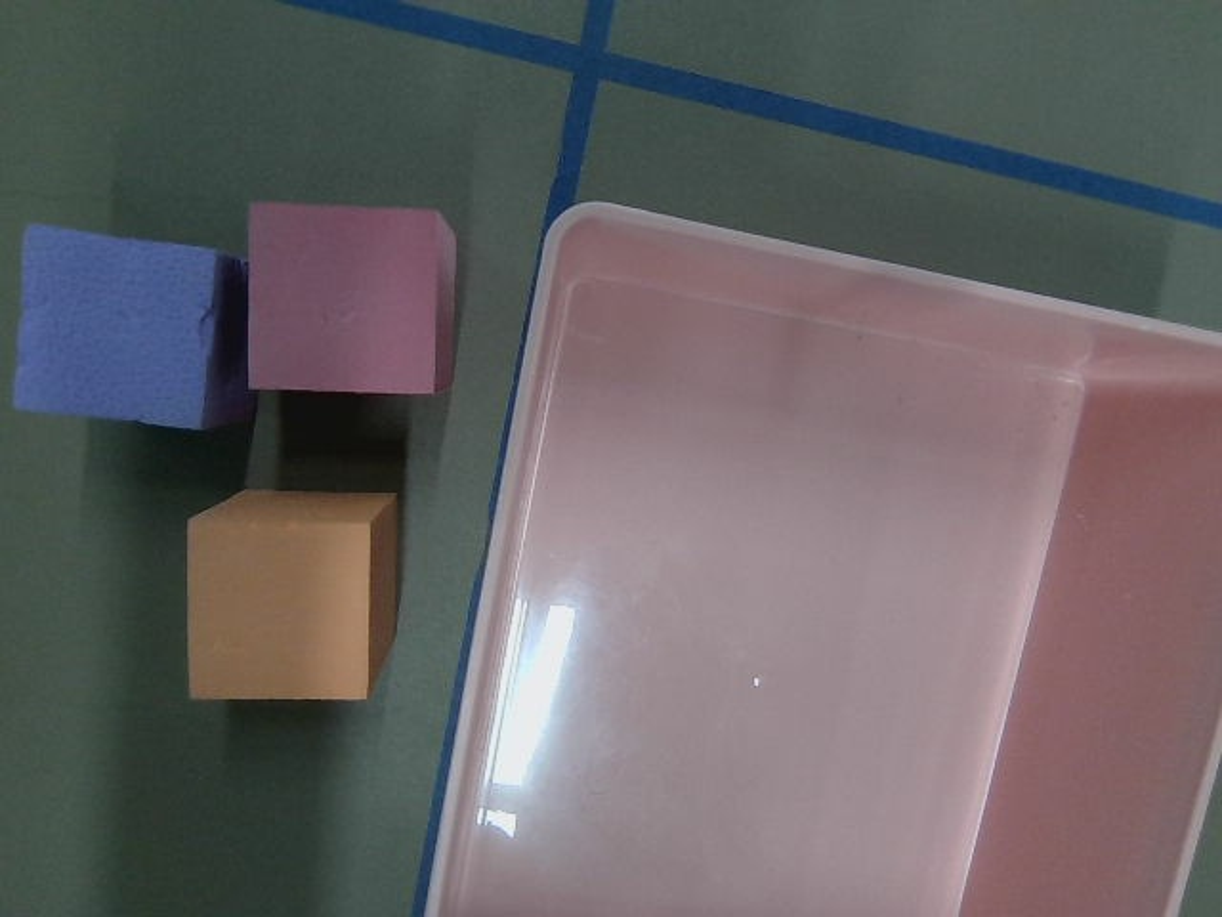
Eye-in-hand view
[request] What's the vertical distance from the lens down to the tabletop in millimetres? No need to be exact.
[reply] The camera is at 356 millimeters.
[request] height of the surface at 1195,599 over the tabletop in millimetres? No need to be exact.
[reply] Its height is 80 millimeters.
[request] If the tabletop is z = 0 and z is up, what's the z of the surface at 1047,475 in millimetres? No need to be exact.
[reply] Its height is 0 millimeters.
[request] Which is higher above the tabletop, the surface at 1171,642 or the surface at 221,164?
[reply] It's the surface at 1171,642.
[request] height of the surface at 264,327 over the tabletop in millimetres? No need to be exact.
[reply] Its height is 58 millimeters.
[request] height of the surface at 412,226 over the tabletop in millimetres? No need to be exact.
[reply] Its height is 57 millimeters.
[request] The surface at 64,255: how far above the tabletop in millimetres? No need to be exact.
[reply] It's 61 millimeters up.
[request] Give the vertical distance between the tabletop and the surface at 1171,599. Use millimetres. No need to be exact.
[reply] Its height is 70 millimeters.
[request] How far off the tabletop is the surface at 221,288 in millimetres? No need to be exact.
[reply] It's 54 millimeters up.
